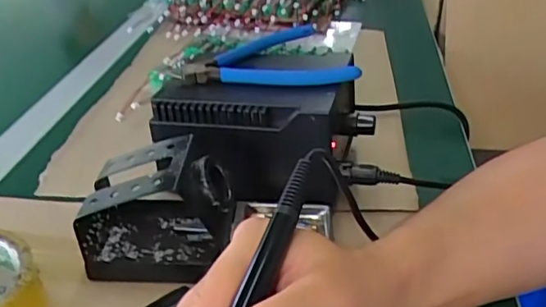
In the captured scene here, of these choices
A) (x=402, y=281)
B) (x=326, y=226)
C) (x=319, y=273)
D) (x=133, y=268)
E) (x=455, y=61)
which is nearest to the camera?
(x=319, y=273)

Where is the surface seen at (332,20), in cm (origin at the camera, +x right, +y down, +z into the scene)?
(7.9, -17.6, 74.0)

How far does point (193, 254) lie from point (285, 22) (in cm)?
45.6

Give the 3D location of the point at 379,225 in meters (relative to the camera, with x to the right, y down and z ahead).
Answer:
(0.082, 0.055, 0.425)

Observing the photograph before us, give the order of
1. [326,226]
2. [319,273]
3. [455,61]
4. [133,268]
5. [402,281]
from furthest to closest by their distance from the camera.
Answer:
1. [455,61]
2. [326,226]
3. [133,268]
4. [402,281]
5. [319,273]

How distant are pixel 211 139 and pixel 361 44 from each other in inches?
16.95

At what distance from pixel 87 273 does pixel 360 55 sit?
1.841ft

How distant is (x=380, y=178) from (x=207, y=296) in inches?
7.91

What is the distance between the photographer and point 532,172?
0.338 metres

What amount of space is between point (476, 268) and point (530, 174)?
0.073m

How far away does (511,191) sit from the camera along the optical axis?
13.03 inches

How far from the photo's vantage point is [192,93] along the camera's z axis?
0.417m

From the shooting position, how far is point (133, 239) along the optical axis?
0.398m

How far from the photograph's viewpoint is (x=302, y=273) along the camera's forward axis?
251 millimetres

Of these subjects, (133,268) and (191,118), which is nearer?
(133,268)

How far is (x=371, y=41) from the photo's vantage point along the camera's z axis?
0.795 meters

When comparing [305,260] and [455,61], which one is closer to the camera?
[305,260]

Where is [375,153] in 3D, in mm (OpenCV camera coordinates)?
(94, 0, 511)

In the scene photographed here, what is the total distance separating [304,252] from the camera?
0.851 feet

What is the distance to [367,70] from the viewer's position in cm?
87.1

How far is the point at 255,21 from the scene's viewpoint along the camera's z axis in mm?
766

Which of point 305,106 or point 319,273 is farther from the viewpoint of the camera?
point 305,106

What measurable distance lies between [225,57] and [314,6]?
0.362 metres
